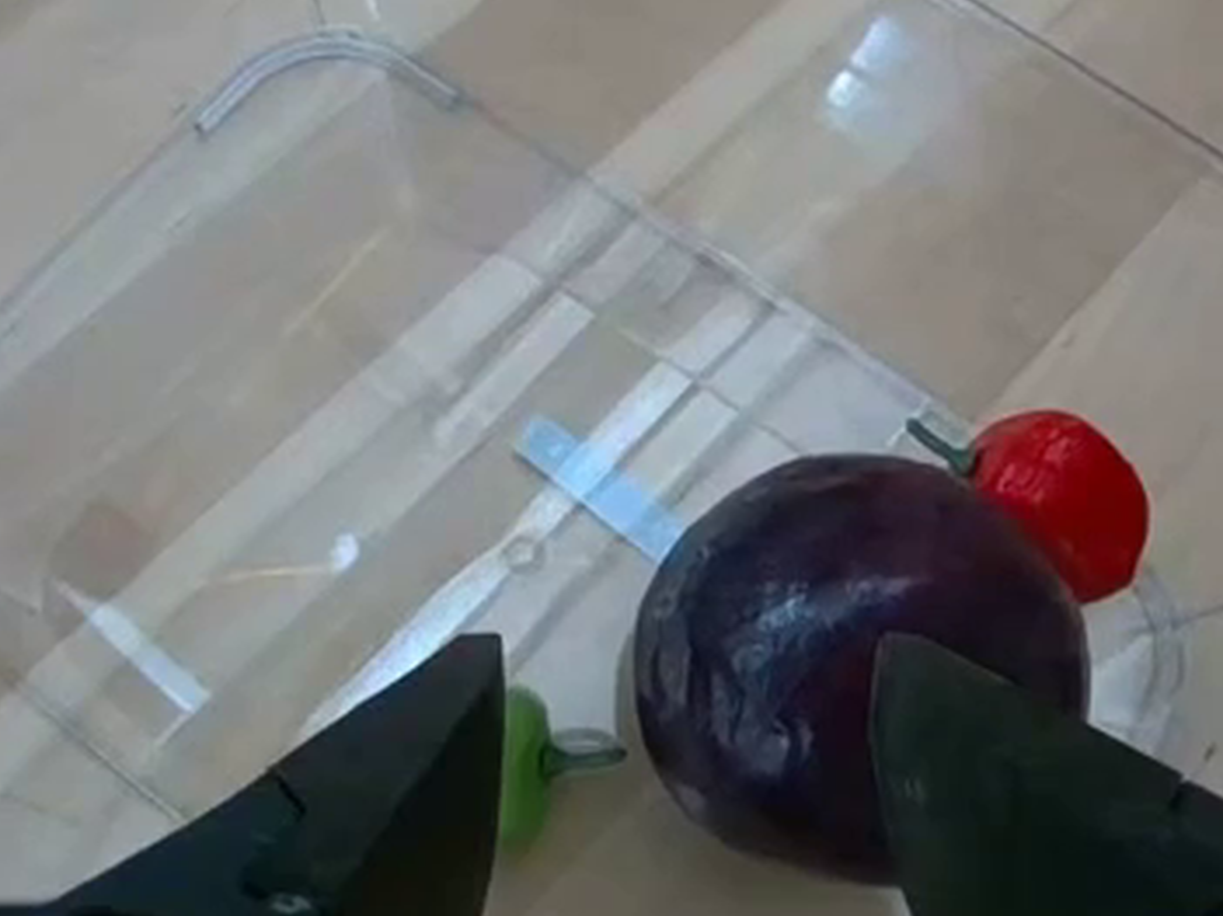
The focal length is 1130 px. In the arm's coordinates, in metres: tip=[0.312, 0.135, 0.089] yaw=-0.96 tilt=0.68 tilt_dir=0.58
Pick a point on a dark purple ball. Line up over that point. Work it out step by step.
Dark purple ball: at (813, 687)
Spot straight below the gripper: (658, 748)
Error right in the picture ≈ 0.021 m
Error up in the picture ≈ 0.007 m
Picture right, in the arm's axes = (cos(yaw), sin(yaw)) = (cos(-0.96), sin(-0.96)) = (0.574, -0.819)
Picture up, in the arm's axes = (-sin(yaw), cos(yaw)) = (0.819, 0.574)
Move = error right * picture right + error up * picture up = 0.021 * (0.574, -0.819) + 0.007 * (0.819, 0.574) = (0.018, -0.013) m
New position = tip + move = (0.312, 0.135) + (0.018, -0.013) = (0.330, 0.122) m
Distance to move = sqrt(0.018^2 + (-0.013)^2) = 0.022 m
Lined up before moving (within 0.02 m)? 0.022 >= 0.02, so no
